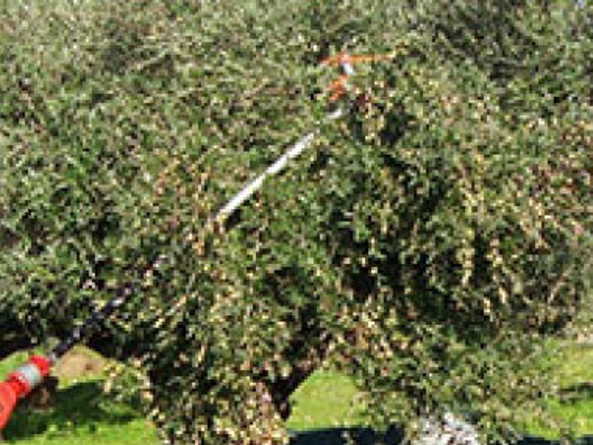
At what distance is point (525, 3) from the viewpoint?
1043 centimetres

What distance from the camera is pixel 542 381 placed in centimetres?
816

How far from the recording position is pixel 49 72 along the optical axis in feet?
29.4

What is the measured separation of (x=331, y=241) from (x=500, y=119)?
1273 millimetres

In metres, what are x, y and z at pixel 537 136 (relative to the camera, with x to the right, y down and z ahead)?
(1.29, -0.46, 8.16)

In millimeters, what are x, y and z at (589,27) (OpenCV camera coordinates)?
(1952, -1302, 10180)

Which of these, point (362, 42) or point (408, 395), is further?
point (362, 42)

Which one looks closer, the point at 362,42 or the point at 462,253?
the point at 462,253

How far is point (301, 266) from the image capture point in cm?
757

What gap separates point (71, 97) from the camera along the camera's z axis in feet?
27.5

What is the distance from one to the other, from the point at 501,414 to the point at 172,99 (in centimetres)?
241

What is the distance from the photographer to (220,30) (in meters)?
9.20

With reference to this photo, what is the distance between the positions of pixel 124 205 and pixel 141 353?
851 millimetres

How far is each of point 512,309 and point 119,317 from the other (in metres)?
2.10

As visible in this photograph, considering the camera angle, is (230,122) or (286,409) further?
(286,409)

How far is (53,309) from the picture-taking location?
27.1 feet

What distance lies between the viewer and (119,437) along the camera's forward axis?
21.4 meters

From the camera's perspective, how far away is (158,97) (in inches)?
332

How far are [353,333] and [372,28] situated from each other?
2529 millimetres

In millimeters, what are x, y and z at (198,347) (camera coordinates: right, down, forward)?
(-467, 602, 7406)

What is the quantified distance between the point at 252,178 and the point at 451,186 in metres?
1.00
